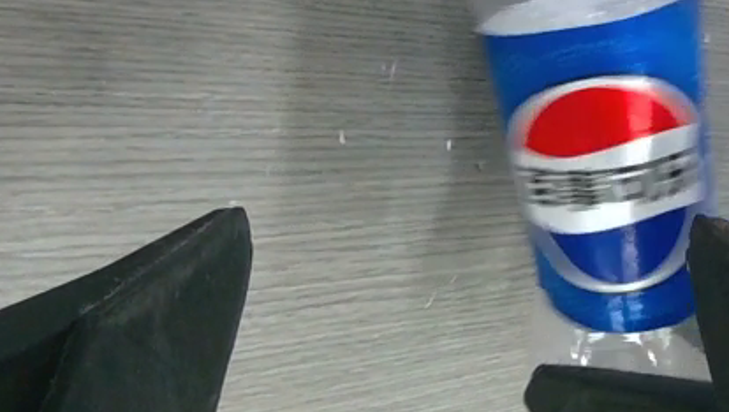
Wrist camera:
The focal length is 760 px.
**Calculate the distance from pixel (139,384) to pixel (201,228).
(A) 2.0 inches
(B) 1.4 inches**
B

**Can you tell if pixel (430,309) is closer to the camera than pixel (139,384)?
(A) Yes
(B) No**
B

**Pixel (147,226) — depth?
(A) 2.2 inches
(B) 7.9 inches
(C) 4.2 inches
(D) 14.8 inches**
B

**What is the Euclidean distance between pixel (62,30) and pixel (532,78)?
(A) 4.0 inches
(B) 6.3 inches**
A

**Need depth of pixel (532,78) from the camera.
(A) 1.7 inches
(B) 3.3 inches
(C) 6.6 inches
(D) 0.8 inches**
C

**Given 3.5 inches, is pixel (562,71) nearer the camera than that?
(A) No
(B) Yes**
A

